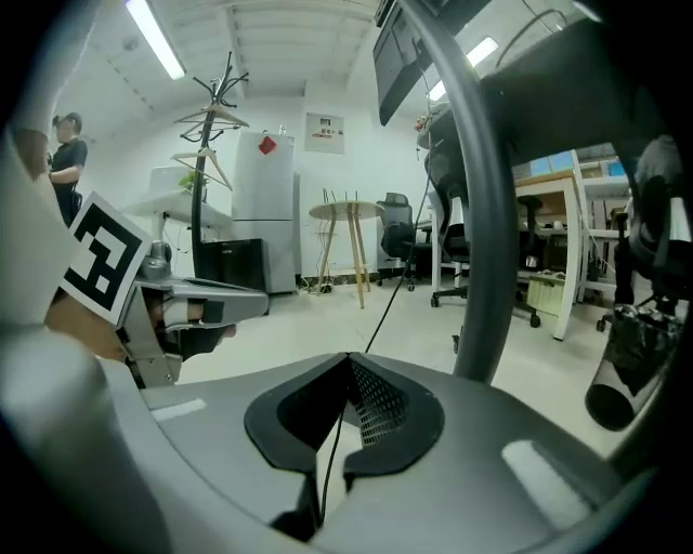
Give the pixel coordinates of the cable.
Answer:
(381, 321)

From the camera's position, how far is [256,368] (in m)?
0.48

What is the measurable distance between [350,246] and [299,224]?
614mm

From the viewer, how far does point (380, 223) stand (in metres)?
1.95

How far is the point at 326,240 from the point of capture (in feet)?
5.81

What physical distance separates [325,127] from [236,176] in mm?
1265

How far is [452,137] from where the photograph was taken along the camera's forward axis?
0.63 m

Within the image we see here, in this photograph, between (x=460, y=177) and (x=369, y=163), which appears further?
(x=369, y=163)

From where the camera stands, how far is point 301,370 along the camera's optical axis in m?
0.08

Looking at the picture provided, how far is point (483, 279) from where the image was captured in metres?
0.13

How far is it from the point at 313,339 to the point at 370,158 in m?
2.11

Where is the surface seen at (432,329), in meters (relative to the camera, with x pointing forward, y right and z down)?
(0.729, 0.412, 0.270)

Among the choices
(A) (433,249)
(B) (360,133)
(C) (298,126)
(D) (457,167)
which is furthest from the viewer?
(B) (360,133)

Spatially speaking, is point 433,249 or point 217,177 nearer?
point 217,177

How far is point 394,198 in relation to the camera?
1938mm

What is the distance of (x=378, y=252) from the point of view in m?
2.09

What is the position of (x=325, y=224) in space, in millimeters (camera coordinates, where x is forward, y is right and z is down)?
(1745, -254, -550)

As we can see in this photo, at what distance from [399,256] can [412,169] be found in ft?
4.52

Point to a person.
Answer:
[65,153]
